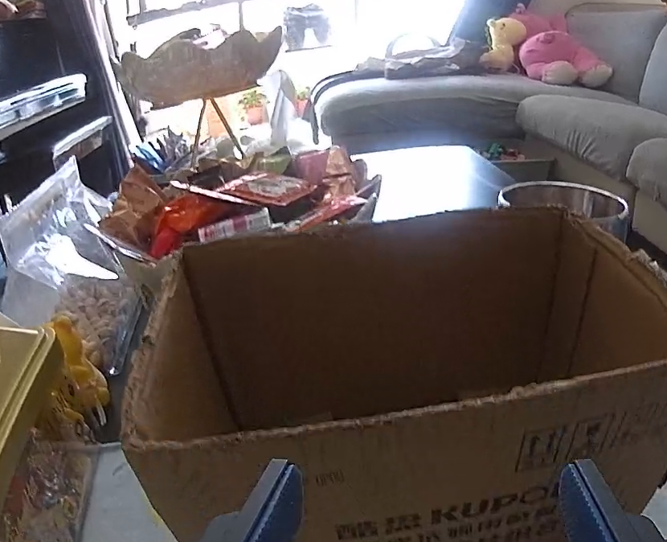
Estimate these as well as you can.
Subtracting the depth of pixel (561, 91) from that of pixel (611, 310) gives -1.537 m.
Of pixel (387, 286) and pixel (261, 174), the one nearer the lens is pixel (387, 286).
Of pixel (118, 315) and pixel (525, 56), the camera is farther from pixel (525, 56).
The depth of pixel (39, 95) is 1.637 m.
